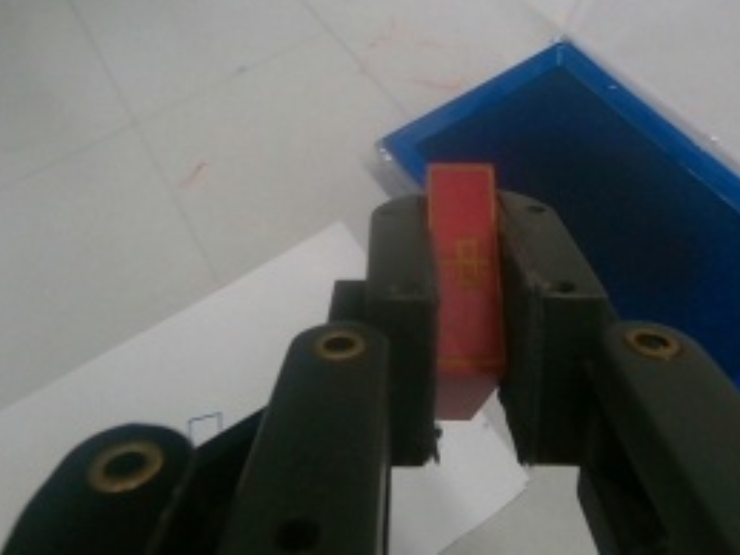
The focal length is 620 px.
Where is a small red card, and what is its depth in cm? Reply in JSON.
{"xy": [464, 261], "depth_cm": 9.3}
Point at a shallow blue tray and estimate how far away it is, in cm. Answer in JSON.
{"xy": [655, 213], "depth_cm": 19.1}
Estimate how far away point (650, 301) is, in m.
0.175
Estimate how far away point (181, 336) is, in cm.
20.0
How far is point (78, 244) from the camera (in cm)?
22.3
